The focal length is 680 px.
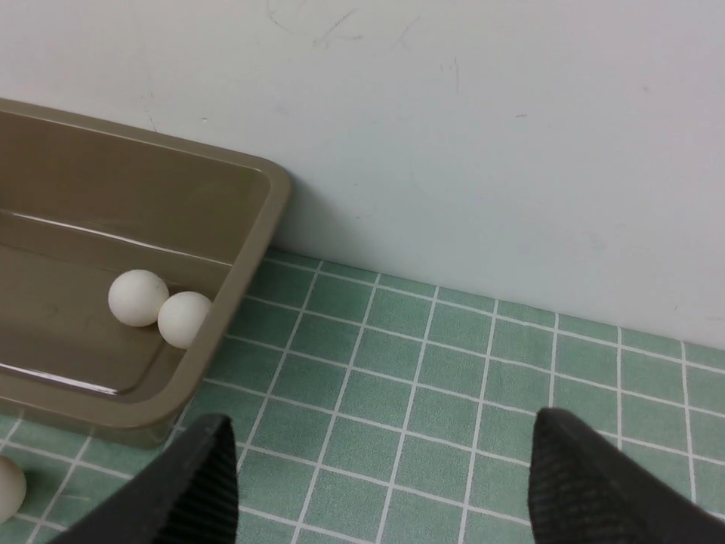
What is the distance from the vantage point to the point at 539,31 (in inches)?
15.34

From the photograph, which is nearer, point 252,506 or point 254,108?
point 252,506

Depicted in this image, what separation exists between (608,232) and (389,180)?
158mm

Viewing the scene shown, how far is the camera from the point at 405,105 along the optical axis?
1.456ft

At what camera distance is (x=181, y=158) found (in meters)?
0.50

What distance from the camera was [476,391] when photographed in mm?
491

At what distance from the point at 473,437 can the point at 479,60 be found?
244 millimetres

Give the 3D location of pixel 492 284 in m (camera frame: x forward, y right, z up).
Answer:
(0.544, 0.104, -0.010)

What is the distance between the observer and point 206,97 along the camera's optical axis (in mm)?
476

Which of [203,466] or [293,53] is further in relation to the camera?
[293,53]

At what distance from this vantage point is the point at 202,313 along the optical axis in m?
0.48

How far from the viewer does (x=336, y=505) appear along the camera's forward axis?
422mm

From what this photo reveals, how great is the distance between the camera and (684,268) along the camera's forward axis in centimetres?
49.1

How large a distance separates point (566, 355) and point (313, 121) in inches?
10.12

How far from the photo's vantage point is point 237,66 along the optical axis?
1.485 ft

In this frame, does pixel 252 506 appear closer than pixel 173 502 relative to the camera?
No

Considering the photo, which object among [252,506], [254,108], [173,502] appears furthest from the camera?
[254,108]

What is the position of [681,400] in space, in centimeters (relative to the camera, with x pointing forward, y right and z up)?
(50.3, 23.4, -9.4)

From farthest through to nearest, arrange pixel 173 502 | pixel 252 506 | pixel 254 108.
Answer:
pixel 254 108
pixel 252 506
pixel 173 502

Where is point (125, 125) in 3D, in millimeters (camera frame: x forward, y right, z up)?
(508, -174, 108)

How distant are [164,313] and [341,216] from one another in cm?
15.1

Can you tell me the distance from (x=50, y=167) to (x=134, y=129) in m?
0.08

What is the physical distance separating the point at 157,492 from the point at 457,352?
1.434 feet
